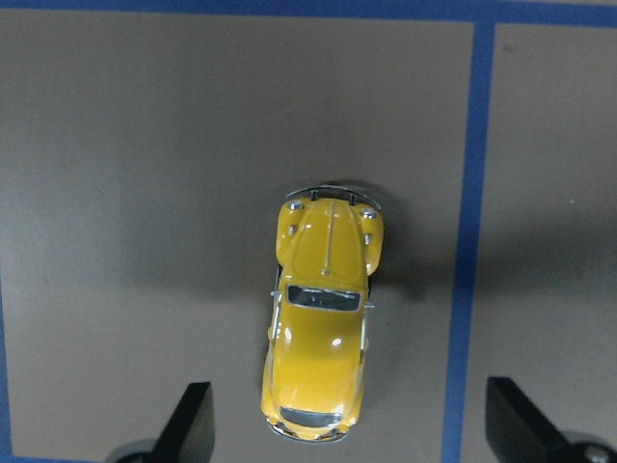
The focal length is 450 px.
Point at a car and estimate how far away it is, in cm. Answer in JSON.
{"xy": [331, 224], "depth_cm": 19.3}
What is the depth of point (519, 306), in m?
0.220
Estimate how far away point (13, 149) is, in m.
0.218
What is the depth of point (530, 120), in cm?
20.8
